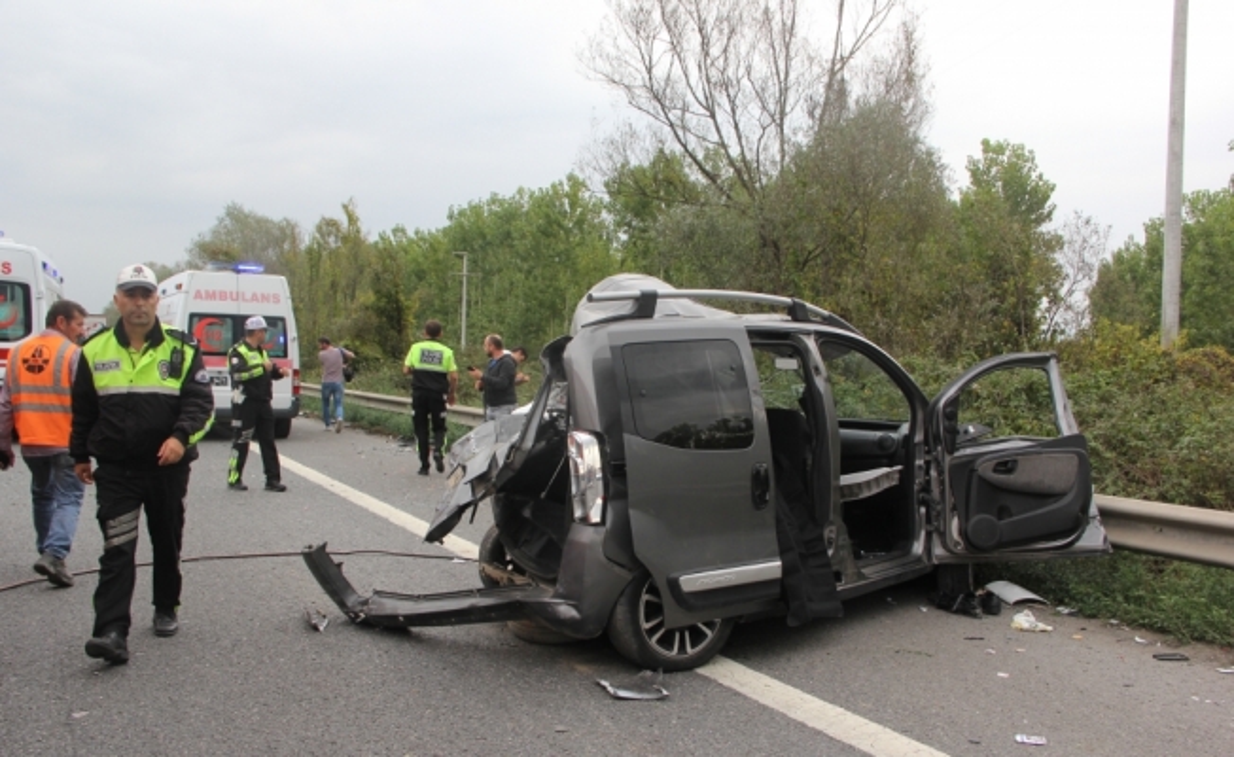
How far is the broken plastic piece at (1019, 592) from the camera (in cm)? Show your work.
Edge pixels: (984, 587), (1048, 602)
True span ≈ 37.9 cm
Span in pixels = √((1048 − 984)² + (602 − 587)²) = 66 px
Focal length ≈ 950 px
Distance = focal length × true span / span in pixels = 950 × 37.9 / 66 = 545.5 cm
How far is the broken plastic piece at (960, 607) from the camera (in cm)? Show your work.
Edge pixels: (932, 600), (981, 609)
True span ≈ 27.5 cm
Span in pixels = √((981 − 932)² + (609 − 600)²) = 50 px
Distance = focal length × true span / span in pixels = 950 × 27.5 / 50 = 522.5 cm
